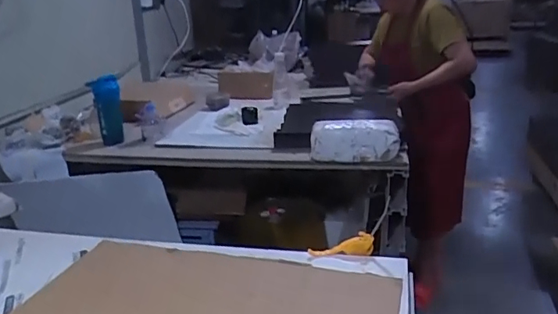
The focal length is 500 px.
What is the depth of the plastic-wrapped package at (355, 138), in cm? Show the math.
Edges: (310, 141), (400, 141)
Actual span across the line of sight ~ 26.8 cm
Span in pixels = 400 - 310 = 90 px
Depth = focal length * actual span / span in pixels = 500 * 26.8 / 90 = 148.9 cm
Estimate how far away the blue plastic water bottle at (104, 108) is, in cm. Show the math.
Edges: (100, 76), (119, 143)
Actual span across the line of sight ~ 23.8 cm
Span in pixels = sqrt((119 - 100)**2 + (143 - 76)**2) = 70 px
Depth = focal length * actual span / span in pixels = 500 * 23.8 / 70 = 170.0 cm
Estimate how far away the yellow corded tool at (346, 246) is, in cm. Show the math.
Edges: (307, 249), (373, 249)
Actual span across the line of sight ~ 13.3 cm
Span in pixels = 373 - 307 = 66 px
Depth = focal length * actual span / span in pixels = 500 * 13.3 / 66 = 100.8 cm
